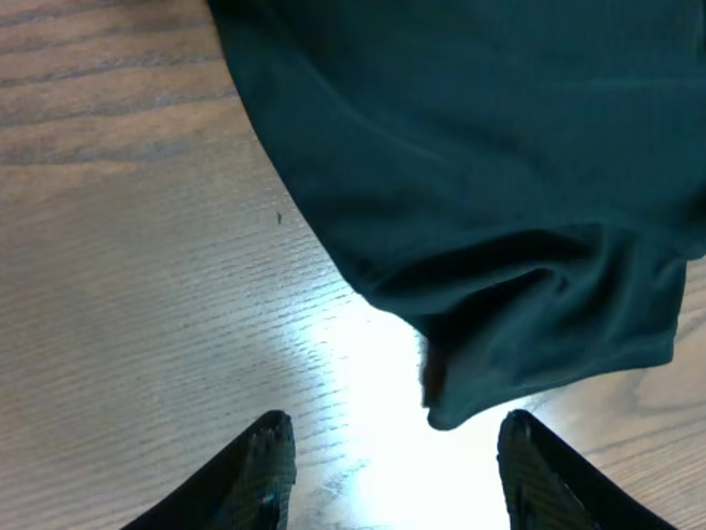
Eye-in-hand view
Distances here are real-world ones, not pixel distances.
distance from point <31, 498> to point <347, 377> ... 16.5 cm.
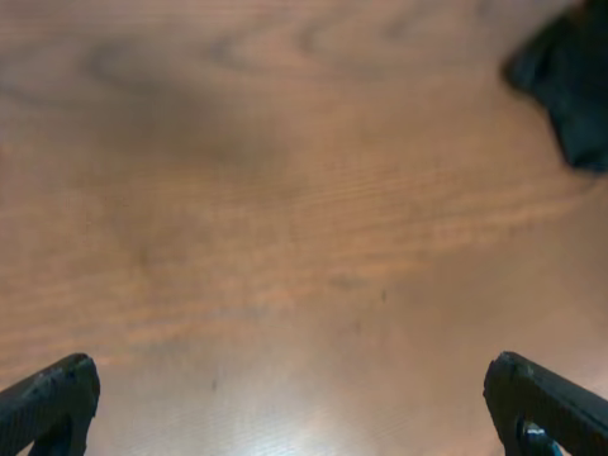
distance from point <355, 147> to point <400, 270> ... 12.9 cm.
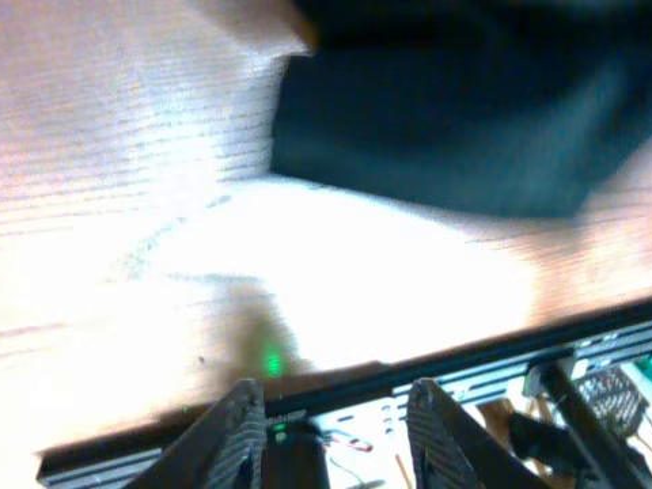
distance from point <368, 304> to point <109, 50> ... 23.1 cm.
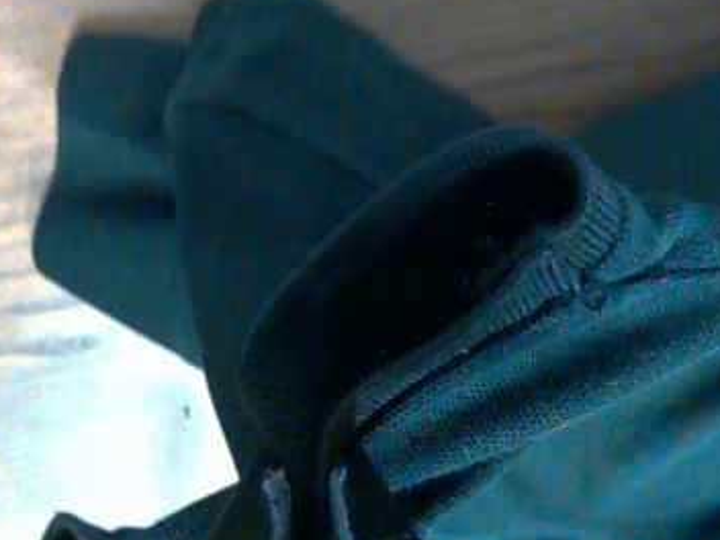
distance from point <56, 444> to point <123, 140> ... 13.7 cm.
